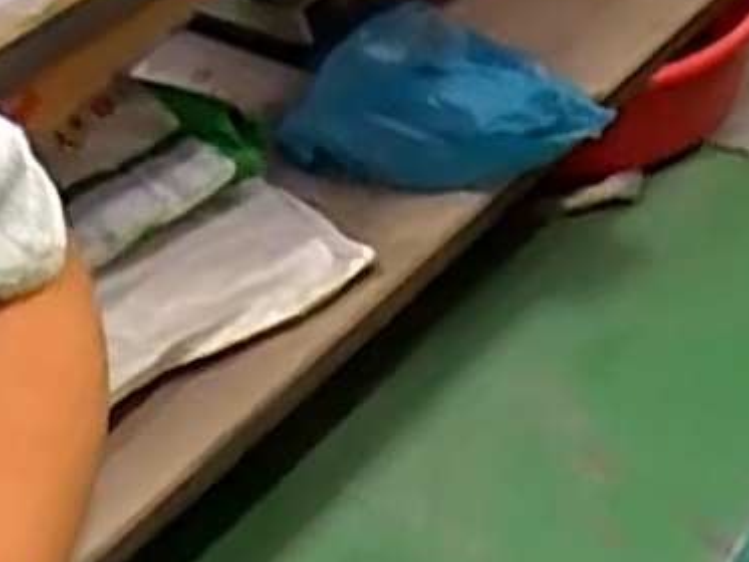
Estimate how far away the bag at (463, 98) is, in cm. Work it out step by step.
Opposite edges: (280, 122), (610, 120)
Real size ≈ 30.2 cm
Apparent size = sqrt((610 - 280)^2 + (122 - 120)^2) = 330 px
Focal length ≈ 1400 px
Distance = focal length * real size / apparent size = 1400 * 30.2 / 330 = 128.1 cm
